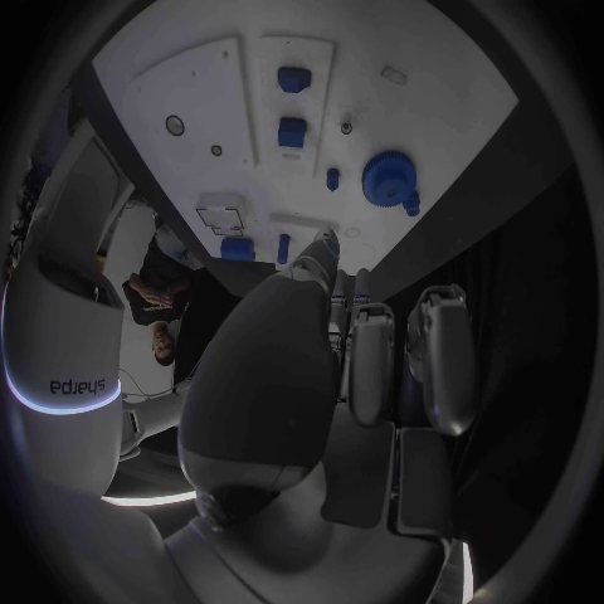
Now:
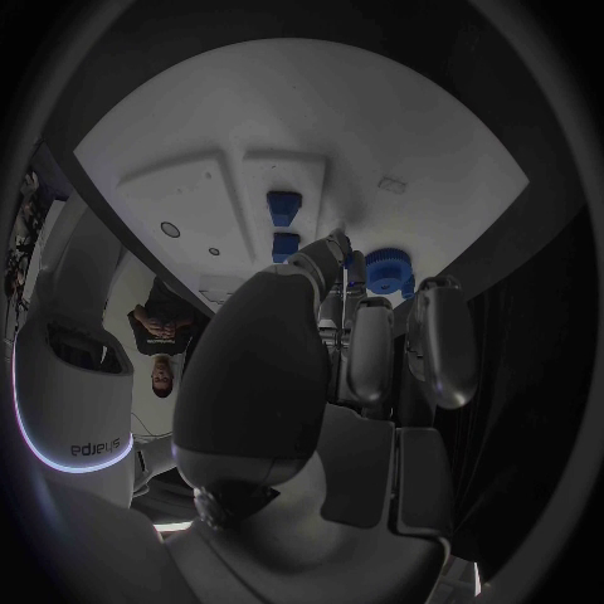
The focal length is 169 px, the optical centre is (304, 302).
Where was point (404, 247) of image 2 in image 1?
[408, 151]
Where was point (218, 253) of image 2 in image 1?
[220, 153]
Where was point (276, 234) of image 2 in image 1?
[282, 120]
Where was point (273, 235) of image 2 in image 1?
[279, 122]
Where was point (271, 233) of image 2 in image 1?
[277, 118]
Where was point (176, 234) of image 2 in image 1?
[180, 131]
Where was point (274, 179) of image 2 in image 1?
[287, 55]
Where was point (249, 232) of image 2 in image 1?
[255, 125]
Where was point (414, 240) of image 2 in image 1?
[418, 144]
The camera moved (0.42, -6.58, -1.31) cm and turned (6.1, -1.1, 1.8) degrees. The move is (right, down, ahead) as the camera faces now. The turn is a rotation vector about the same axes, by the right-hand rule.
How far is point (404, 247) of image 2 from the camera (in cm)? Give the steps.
Same point in image 1: (408, 151)
Lens distortion: too large to triangulate
Estimated depth ≈ 14.6 cm
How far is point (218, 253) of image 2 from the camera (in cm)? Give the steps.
Same point in image 1: (220, 153)
Lens distortion: too large to triangulate
Estimated depth ≈ 16.8 cm
